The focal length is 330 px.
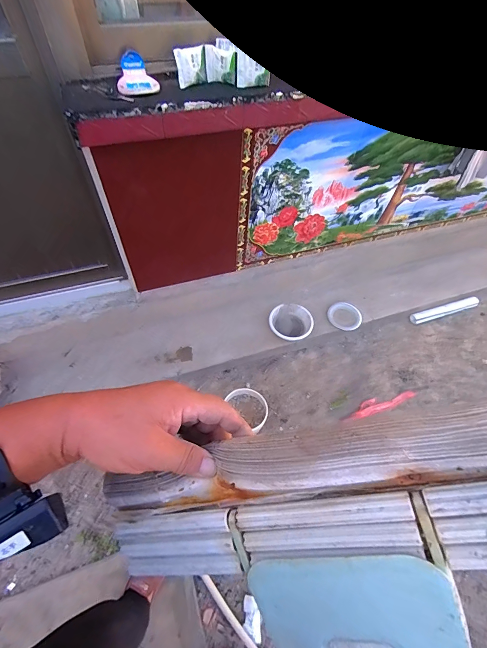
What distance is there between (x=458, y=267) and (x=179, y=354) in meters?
1.409

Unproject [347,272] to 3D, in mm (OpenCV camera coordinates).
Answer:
(487, -240, 1540)

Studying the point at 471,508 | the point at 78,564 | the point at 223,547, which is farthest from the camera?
the point at 78,564

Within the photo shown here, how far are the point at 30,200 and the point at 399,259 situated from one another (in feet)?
5.438

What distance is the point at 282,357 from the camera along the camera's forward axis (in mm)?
1493

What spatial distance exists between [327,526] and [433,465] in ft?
0.278

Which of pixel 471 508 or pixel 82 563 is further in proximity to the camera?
pixel 82 563

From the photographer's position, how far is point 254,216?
3.678 ft

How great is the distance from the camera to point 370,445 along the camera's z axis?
8.53 inches

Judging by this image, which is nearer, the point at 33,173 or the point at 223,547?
the point at 223,547

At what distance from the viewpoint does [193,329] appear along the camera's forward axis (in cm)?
141.5

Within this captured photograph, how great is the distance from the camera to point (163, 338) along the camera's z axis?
145.2 centimetres

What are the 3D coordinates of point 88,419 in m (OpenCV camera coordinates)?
(-0.118, 0.073, 0.252)

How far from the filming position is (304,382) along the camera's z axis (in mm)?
1468

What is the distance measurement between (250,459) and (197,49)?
82.6cm

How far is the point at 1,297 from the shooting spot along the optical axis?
116.8cm

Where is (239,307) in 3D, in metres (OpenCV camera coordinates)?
(-0.017, -0.073, 1.446)

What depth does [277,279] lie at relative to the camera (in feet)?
4.712

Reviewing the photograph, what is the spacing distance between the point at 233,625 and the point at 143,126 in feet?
4.576

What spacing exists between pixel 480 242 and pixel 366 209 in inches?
28.82

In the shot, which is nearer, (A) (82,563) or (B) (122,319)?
(A) (82,563)

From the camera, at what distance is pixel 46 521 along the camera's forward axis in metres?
0.248

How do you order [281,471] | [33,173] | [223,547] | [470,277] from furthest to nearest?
[470,277] > [33,173] > [223,547] > [281,471]
